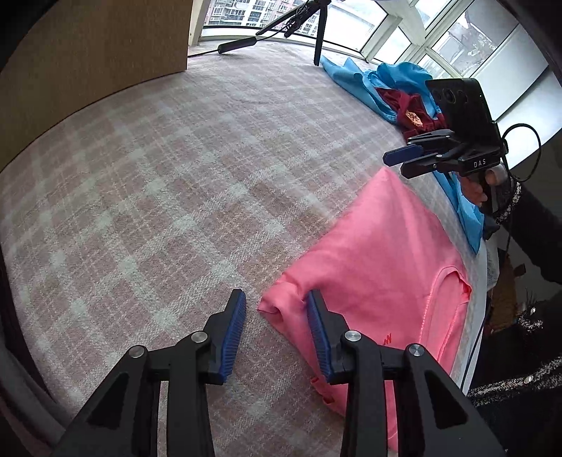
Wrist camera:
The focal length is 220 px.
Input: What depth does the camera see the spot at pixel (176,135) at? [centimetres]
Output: Estimated at 15.3 cm.
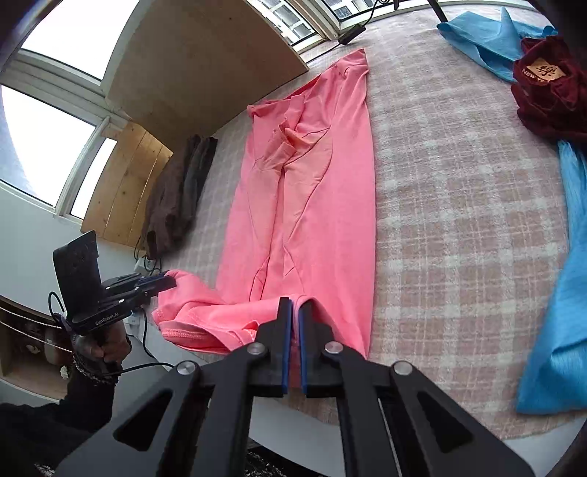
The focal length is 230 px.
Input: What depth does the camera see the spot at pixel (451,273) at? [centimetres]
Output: Estimated at 14.0 cm.
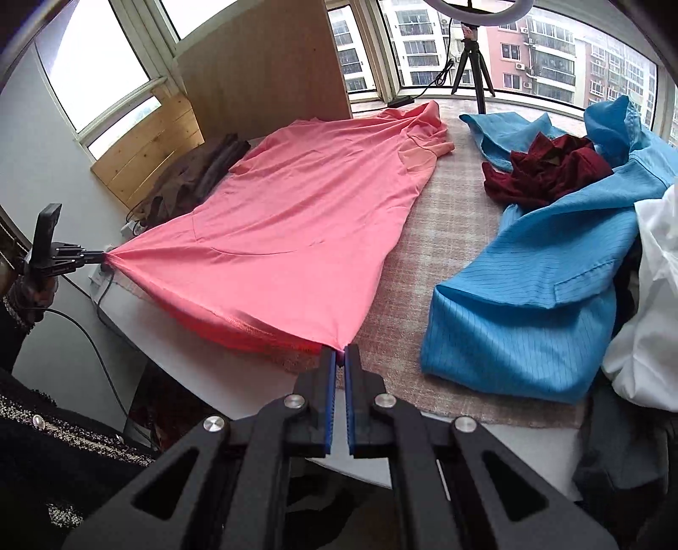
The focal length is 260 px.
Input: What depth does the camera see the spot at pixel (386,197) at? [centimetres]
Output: Estimated at 32.6 cm.
